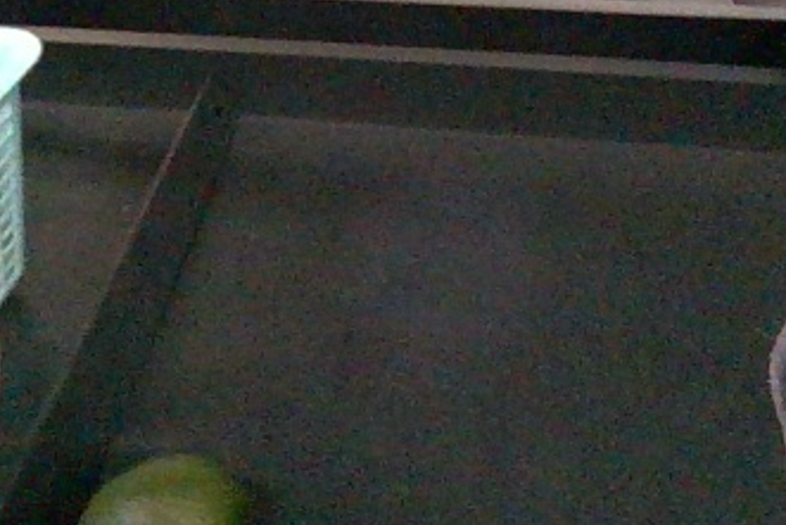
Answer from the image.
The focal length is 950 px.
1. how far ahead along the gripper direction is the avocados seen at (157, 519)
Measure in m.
0.244 meters.
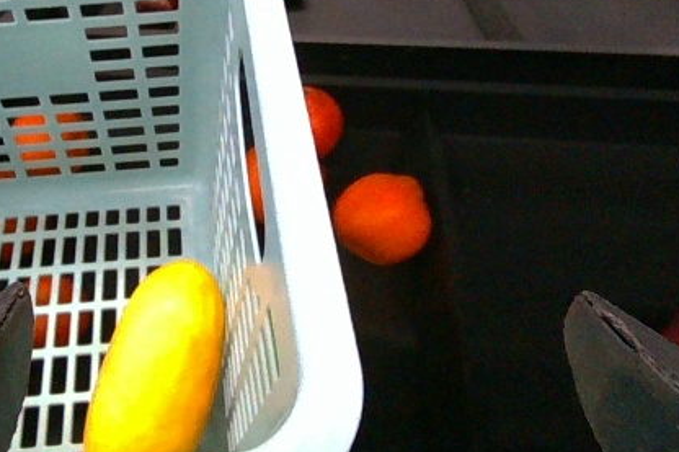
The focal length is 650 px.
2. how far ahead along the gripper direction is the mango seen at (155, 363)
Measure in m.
0.126 meters.
